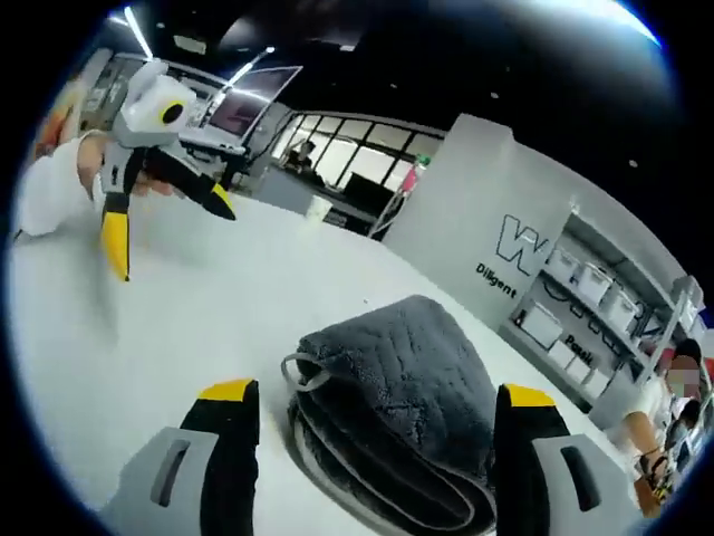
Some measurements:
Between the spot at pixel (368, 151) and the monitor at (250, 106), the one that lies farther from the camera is the spot at pixel (368, 151).
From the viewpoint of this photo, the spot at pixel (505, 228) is 88.2 inches away.
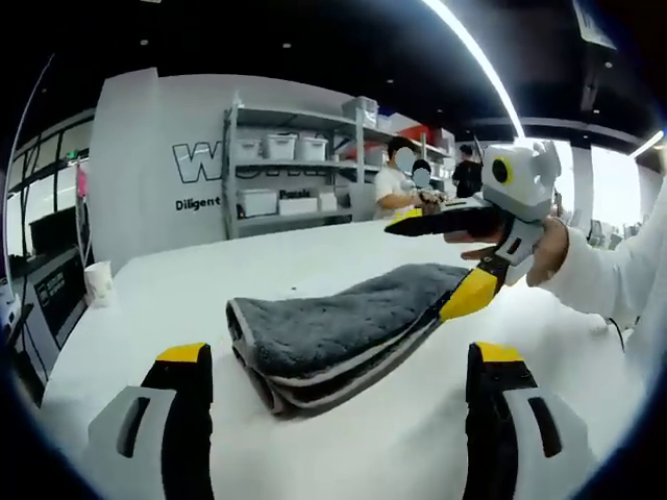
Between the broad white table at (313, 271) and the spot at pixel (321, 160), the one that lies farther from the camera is the spot at pixel (321, 160).
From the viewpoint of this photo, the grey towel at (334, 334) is 7.5 inches away.
